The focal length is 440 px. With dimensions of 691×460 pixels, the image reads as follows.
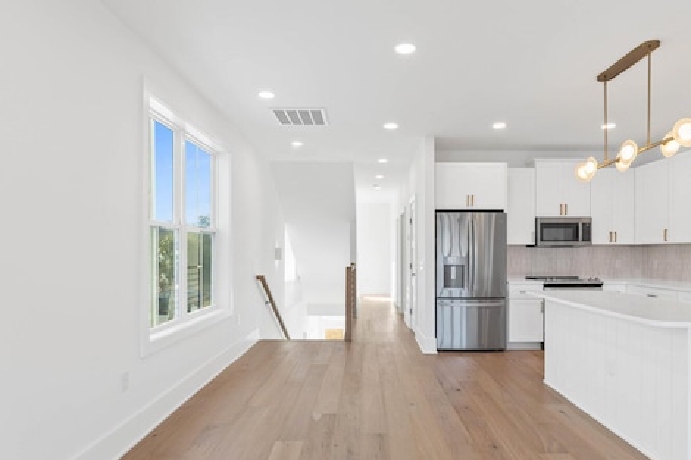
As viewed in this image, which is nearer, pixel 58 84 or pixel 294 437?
pixel 58 84

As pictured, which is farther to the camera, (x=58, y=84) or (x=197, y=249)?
(x=197, y=249)

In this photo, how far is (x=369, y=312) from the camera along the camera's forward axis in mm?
9036

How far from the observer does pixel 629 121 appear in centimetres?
465

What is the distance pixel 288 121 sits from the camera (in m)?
4.83

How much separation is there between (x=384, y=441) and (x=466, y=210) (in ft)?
11.4

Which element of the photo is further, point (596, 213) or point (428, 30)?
point (596, 213)

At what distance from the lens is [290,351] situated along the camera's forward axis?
17.6 ft

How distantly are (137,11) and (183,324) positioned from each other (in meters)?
2.40

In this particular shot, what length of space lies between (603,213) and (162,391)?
5.45 meters

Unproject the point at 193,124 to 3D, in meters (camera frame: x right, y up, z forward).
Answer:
(-1.33, 0.92, 3.99)

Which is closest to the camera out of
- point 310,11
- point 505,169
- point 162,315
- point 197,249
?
point 310,11

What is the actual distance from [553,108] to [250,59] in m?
2.91

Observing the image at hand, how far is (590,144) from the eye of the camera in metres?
5.72

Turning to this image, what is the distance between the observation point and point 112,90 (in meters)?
2.77

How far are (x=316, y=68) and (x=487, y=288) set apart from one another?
3443 mm

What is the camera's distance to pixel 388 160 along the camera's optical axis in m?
6.90

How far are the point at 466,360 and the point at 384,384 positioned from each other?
54.3 inches

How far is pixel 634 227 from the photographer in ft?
18.2

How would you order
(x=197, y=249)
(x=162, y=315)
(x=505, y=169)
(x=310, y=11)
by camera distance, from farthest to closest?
(x=505, y=169) → (x=197, y=249) → (x=162, y=315) → (x=310, y=11)

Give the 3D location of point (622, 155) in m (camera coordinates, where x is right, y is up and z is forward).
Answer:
(1.96, 0.53, 3.03)

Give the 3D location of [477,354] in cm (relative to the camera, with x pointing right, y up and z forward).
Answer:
(162, -154, 527)

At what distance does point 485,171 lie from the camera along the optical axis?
5578mm
